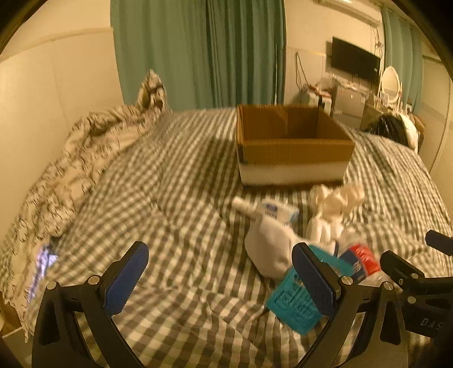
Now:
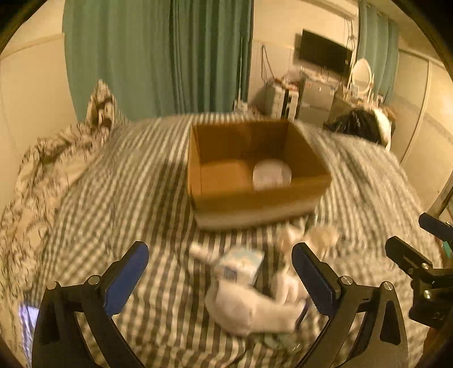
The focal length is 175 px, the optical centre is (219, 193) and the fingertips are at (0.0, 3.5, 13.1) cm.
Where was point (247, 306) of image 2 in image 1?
[286, 237]
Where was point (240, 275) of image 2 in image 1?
[280, 212]
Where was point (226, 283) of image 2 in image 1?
[267, 217]
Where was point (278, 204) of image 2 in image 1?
[311, 163]
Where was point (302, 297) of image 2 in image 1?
[334, 238]
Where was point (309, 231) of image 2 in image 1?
[339, 187]
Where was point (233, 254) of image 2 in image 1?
[273, 200]
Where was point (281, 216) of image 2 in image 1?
[313, 179]
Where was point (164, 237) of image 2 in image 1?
[209, 193]
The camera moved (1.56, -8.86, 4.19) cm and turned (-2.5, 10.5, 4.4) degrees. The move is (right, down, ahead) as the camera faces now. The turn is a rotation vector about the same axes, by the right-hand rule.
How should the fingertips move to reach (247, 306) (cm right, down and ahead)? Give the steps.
Match in image 1: (286, 237)
Lens distortion: too large to triangulate
Estimated depth: about 16.7 cm
Right of the camera: about 3.1 cm
Down from the camera: about 12.8 cm
From the fingertips = (right, down, depth) - fingertips = (3.1, 12.8, 16.7) - (0.0, 3.5, 13.1) = (3.1, 9.3, 3.6) cm
Between the fingers? no
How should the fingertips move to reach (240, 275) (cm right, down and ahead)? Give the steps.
Match in image 1: (280, 212)
Lens distortion: too large to triangulate
Estimated depth: about 19.7 cm
Right of the camera: about 2.5 cm
Down from the camera: about 10.1 cm
From the fingertips = (right, down, depth) - fingertips = (2.5, 10.1, 19.7) - (0.0, 3.5, 13.1) = (2.5, 6.6, 6.6) cm
Between the fingers? no
